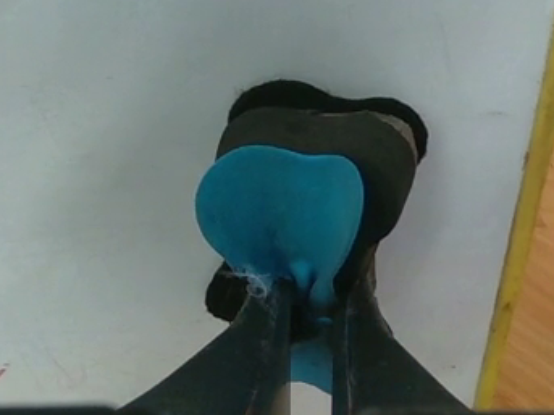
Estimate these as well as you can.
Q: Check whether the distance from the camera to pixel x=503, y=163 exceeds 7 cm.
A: yes
